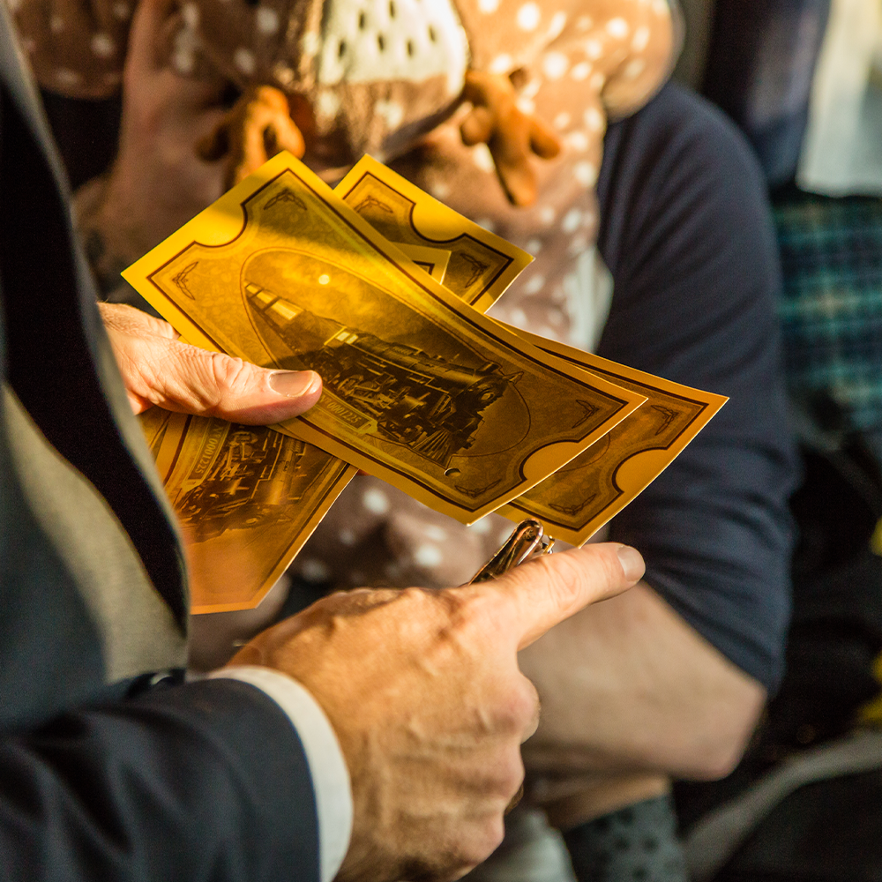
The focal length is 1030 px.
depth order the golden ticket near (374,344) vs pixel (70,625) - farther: The golden ticket near (374,344)
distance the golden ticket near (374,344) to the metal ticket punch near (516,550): 10.3 centimeters
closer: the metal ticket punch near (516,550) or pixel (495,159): The metal ticket punch near (516,550)
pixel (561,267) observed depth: 57.0 centimeters
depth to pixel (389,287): 43.4 centimeters
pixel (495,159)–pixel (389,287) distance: 11.8 centimeters
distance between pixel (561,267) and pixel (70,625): 33.1 centimeters
